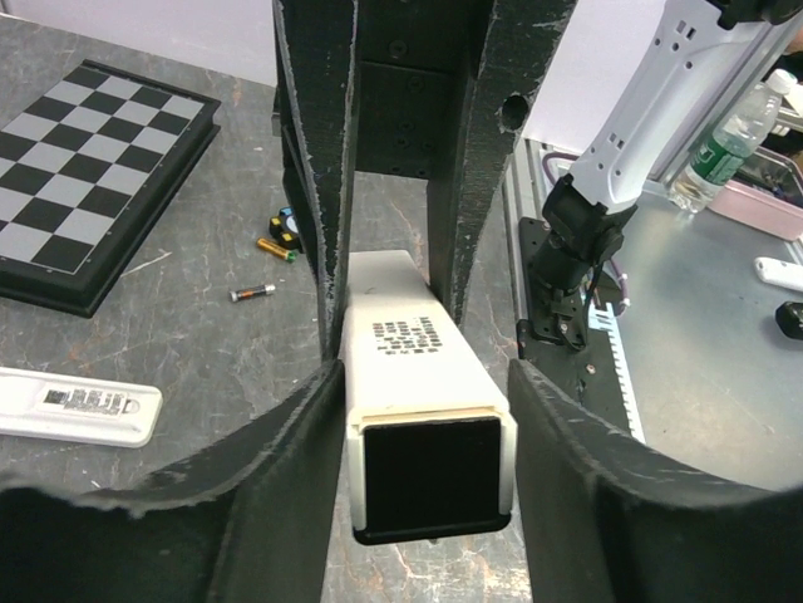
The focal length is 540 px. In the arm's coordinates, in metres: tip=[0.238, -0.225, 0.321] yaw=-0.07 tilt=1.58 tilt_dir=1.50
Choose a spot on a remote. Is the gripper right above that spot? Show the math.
Remote: at (11, 402)
Spot straight below the gripper: (425, 370)
Offset right in the image ≈ -0.241 m
Offset up in the image ≈ 0.115 m (measured in the arm's xy plane; from this camera angle, the point appears below the landing spot)
Image right, in the arm's axes = (cos(yaw), sin(yaw)) = (cos(-0.07), sin(-0.07)) = (0.998, -0.070)
Image up, in the arm's axes = (-sin(yaw), cos(yaw)) = (0.070, 0.998)
Move = offset right × image right + offset up × image up = -0.241 × (0.998, -0.070) + 0.115 × (0.070, 0.998) = (-0.232, 0.132) m
Goal = tip + move = (0.238, -0.225) + (-0.232, 0.132) = (0.006, -0.093) m
Length of the move = √((-0.232)² + 0.132²) = 0.267 m
Lined up (within 0.02 m)? 0.267 ≥ 0.02, so no
